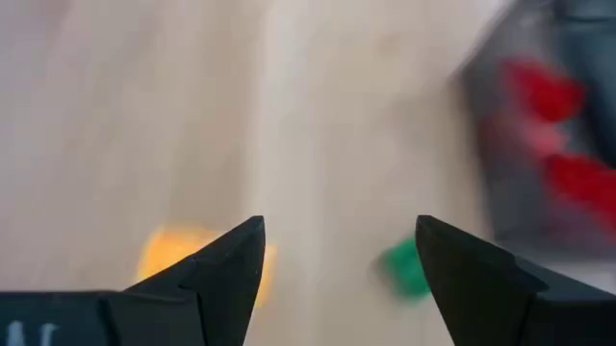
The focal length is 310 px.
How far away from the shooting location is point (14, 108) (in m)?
0.196

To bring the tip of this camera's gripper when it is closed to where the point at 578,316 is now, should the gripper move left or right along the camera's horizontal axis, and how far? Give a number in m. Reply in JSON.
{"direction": "right", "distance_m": 0.031}

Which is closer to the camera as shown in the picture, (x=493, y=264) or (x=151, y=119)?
(x=493, y=264)

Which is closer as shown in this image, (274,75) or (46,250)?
(46,250)

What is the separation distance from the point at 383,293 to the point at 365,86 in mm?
159

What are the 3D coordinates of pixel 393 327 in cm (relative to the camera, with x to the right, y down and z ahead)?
(5.0, 9.2, 18.7)

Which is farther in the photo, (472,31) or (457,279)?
(472,31)

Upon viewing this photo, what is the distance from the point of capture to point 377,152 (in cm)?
23.5

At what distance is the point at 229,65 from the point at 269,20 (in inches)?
2.39

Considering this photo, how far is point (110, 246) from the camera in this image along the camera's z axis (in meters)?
0.175

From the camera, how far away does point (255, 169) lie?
0.691 feet

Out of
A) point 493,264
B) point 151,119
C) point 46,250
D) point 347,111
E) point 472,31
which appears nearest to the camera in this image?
point 493,264

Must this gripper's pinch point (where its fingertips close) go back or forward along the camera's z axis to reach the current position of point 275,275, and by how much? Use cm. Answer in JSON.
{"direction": "forward", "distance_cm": 7.7}

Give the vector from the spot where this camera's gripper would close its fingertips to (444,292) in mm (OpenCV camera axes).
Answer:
(27, 15, -22)

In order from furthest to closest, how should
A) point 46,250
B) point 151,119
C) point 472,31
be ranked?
point 472,31 → point 151,119 → point 46,250

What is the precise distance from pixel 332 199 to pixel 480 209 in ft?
0.368

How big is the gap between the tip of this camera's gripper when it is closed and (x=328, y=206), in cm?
10.1

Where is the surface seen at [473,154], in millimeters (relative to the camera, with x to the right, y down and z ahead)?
(126, -16, 241)

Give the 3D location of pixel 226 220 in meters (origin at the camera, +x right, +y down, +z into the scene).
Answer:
(-0.052, 0.028, 0.194)

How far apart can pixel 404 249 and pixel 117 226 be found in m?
0.170

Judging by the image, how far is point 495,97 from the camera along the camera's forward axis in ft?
0.718

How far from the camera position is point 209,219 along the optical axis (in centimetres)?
19.2

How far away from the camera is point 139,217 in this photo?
0.185 m

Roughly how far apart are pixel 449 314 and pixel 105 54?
0.265 metres

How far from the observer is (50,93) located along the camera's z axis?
20.5 centimetres

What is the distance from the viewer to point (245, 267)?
83mm

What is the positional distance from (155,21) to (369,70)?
17.6cm
